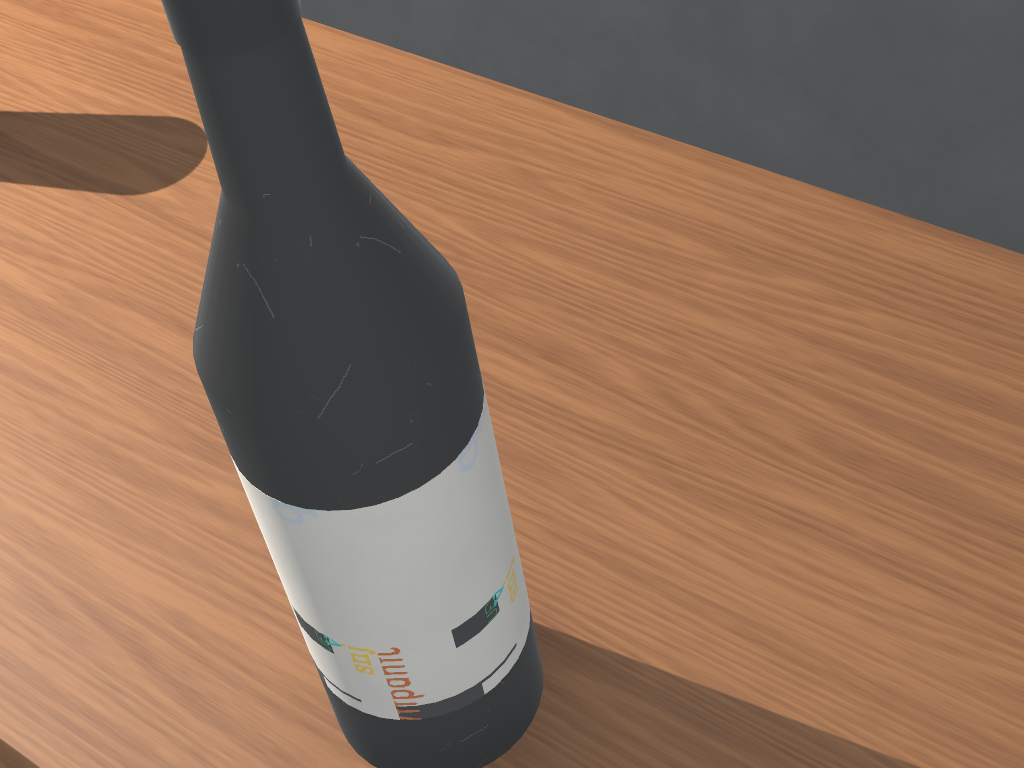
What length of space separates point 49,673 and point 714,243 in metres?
0.34

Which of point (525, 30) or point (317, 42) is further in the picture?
point (525, 30)

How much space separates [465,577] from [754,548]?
0.16 meters

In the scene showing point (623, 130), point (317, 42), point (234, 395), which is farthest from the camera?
point (317, 42)

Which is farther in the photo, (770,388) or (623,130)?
(623,130)

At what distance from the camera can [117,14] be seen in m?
0.90

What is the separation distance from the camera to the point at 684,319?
67.3cm

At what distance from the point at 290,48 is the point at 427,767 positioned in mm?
272

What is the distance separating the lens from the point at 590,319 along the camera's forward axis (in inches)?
26.81

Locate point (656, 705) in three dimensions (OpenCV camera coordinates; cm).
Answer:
(5.1, 11.2, 54.6)

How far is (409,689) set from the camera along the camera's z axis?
19.50 inches

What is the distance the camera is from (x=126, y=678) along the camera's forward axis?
58.3 cm

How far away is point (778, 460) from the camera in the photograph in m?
0.61

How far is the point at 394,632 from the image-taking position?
0.47 m

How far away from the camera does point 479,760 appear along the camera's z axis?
535mm

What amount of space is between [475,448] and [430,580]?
44 millimetres

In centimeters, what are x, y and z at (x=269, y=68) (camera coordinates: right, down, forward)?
(-5.5, -7.1, 35.3)

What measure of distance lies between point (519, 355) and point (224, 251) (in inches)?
11.36

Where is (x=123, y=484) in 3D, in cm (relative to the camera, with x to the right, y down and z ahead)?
(-16.2, 4.2, 65.0)

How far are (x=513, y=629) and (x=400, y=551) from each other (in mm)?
78

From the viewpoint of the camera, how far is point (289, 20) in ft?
1.15

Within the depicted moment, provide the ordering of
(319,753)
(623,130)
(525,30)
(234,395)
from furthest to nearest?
(525,30) → (623,130) → (319,753) → (234,395)
